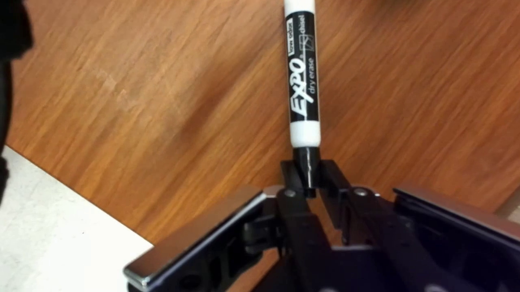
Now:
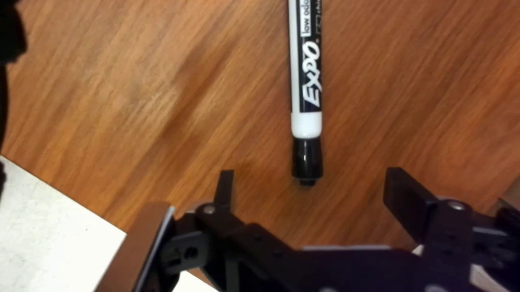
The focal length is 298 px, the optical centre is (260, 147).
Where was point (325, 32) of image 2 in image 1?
[338, 77]
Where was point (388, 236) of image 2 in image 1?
hidden
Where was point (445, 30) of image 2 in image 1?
[441, 80]
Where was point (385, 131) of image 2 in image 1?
[387, 163]
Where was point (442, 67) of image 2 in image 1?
[437, 111]
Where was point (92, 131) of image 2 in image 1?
[130, 154]
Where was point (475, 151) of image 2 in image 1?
[464, 183]
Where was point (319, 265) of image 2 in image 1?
on the gripper
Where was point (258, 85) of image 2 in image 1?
[279, 120]
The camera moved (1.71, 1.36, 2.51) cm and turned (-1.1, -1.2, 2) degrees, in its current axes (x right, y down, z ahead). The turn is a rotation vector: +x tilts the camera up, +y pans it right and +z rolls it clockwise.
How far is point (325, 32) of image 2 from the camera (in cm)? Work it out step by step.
Same point in image 1: (338, 77)
Lens distortion: small
With the camera's turn undone = (338, 77) rotated by (1.1, 1.2, -2) degrees = (342, 68)
Shift in y = 68 - 32 = 36 px
Pixels from centre = 68 - 147 = -79 px
Depth = (focal length × move down - pixels from centre × move ahead) / shift = (298 × 1.36 - (-79) × 2.51) / 36 = (405.28 - (-198.29)) / 36 = 603.57 / 36 = 16.8 cm
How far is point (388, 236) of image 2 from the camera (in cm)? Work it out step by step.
Same point in image 1: hidden, so can't triangulate
Estimated depth ≈ 18.7 cm
